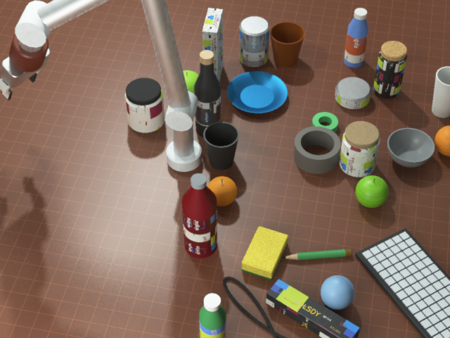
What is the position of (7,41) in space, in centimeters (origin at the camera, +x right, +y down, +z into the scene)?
(-56.9, -33.4, 224.2)

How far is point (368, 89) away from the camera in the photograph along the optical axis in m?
2.068

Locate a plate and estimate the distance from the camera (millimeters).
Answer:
(257, 91), 2107 millimeters

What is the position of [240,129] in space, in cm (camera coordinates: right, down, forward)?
(3.6, -9.2, 202.7)

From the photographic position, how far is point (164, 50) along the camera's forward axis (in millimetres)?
1695

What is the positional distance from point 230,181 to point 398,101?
0.513m

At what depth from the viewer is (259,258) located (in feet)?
5.722

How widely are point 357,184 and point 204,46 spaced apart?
494 mm

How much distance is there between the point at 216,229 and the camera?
1.755 m

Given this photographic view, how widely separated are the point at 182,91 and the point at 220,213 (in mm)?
279

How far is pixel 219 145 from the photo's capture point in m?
1.961

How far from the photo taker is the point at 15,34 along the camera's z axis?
169.3cm

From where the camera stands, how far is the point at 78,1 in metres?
1.591

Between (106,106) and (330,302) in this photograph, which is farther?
(106,106)

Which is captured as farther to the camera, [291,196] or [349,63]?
[349,63]

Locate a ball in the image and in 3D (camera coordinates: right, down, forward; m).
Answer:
(337, 292), at (0.218, 0.238, 1.653)

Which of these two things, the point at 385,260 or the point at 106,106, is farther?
the point at 106,106

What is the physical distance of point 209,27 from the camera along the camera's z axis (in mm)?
1998

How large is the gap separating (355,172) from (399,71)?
29.2 centimetres
